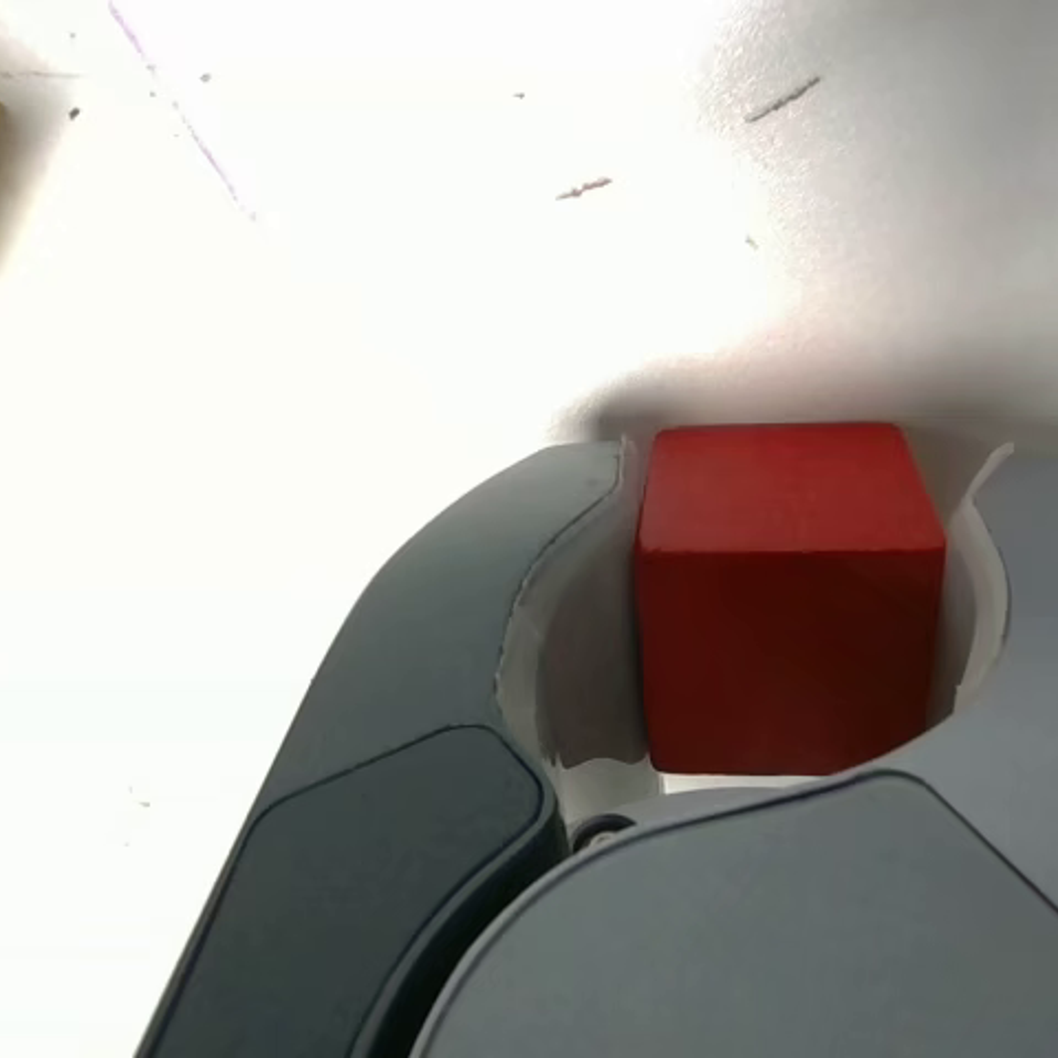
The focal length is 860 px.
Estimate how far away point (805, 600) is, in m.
0.11
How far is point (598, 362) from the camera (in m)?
0.14
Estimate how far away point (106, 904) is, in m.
0.24
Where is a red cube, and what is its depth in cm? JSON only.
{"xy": [787, 549], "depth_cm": 10.8}
